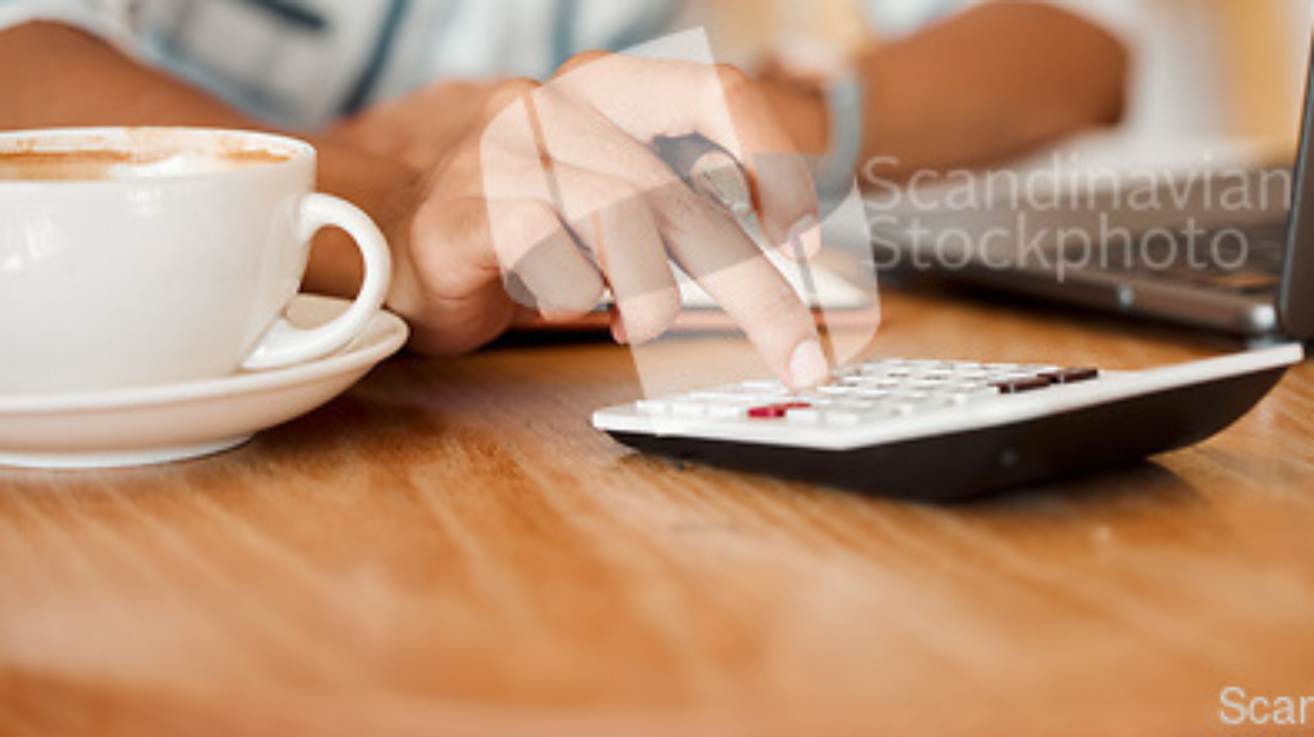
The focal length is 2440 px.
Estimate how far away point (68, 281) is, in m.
0.55
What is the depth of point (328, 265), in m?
0.68
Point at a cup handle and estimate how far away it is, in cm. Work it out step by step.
Location: (355, 315)
Edges: (295, 365), (365, 215)
Span in the image = √((365 − 295)² + (365 − 215)²) = 166 px
True span ≈ 4.0 cm
Depth = focal length × true span ÷ span in the image = 2440 × 4.0 ÷ 166 = 58.8 cm
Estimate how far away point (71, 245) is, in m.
0.55
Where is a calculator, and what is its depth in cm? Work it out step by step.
Location: (952, 418)
Edges: (598, 425), (1298, 358)
Span in the image = √((1298 − 598)² + (425 − 358)²) = 703 px
True span ≈ 15.4 cm
Depth = focal length × true span ÷ span in the image = 2440 × 15.4 ÷ 703 = 53.5 cm
